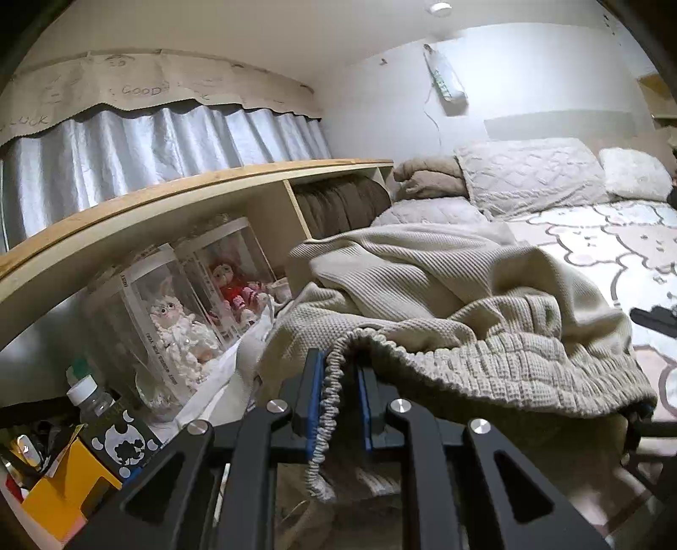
Find a wooden shelf. Give the pixel, then the depth in millimetres.
(211, 190), 307mm
Point to a beige waffle-knit garment.
(444, 296)
